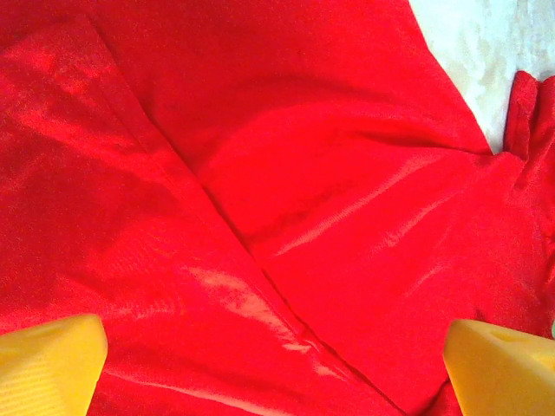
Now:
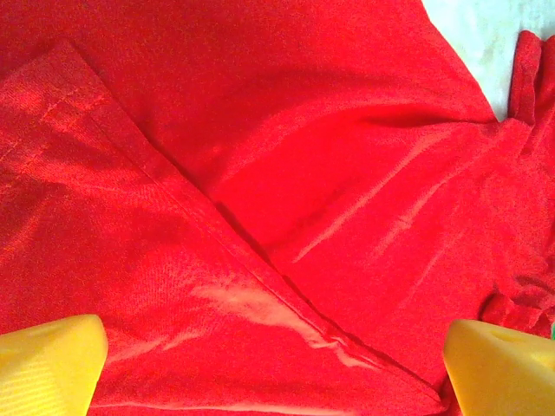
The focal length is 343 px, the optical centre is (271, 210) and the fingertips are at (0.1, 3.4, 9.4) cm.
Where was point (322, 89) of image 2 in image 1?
[319, 96]
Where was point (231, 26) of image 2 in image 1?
[237, 27]
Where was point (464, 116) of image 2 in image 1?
[458, 144]
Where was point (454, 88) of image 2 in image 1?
[449, 116]
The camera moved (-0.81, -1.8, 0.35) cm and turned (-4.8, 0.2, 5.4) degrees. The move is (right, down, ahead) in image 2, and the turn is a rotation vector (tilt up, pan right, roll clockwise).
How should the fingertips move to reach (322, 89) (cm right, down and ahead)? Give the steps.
Same point in image 1: (319, 96)
Lens distortion: small
With the camera's turn undone = (319, 96) rotated by (4.8, -0.2, -5.4) degrees = (307, 59)
Disparity in y = 59 - 89 = -30 px
Pixels from centre = 59 - 210 = -151 px
Depth = (focal length * move down - pixels from centre * move ahead) / disparity = (343 * (-1.8) - (-151) * 0.35) / (-30) = (-617.4 - (-52.85)) / (-30) = -564.55 / (-30) = 18.8 cm
Right of the camera = (x - centre x) * depth / focal length = (322 - 271) * 18.8 / 343 = 2.8 cm
Down from the camera = (y - centre y) * depth / focal length = (89 - 210) * 18.8 / 343 = -6.6 cm
Offset = (right, down, depth) - fingertips = (2.8, -6.6, 18.8) - (0.1, 3.4, 9.4) = (2.7, -10.0, 9.4) cm
Between the fingers? no
